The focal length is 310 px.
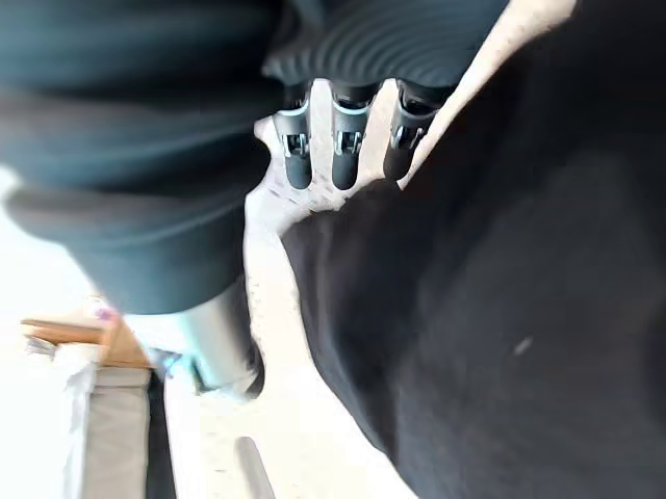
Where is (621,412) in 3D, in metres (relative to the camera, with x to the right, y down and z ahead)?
(0.088, 0.044, 0.091)

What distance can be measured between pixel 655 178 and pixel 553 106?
45 mm

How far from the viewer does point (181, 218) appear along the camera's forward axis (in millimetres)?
89

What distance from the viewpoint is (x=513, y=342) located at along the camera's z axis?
0.114 metres

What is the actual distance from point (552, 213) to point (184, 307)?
141 millimetres

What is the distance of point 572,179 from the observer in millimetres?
115

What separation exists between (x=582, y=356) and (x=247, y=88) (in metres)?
0.121

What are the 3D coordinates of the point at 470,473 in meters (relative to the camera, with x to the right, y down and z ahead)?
(0.056, 0.082, 0.120)

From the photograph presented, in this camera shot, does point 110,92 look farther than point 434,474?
No

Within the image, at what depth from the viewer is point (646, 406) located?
0.087 metres

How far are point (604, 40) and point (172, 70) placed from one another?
151mm

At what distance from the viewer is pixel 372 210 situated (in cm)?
16.9

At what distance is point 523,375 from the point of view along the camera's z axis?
0.358 ft

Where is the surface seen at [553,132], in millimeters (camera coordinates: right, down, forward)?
(89, -51, 122)

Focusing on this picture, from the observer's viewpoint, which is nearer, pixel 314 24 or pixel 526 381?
pixel 314 24

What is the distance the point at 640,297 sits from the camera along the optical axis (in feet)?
0.310

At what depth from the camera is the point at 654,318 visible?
0.298 feet

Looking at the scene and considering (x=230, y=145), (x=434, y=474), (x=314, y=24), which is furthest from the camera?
(x=434, y=474)

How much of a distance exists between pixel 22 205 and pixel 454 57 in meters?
0.107

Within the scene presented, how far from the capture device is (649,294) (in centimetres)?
9.3

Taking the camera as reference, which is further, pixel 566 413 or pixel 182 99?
pixel 566 413

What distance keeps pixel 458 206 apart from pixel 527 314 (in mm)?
53

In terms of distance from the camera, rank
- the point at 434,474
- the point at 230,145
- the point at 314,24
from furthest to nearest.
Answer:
the point at 434,474
the point at 230,145
the point at 314,24
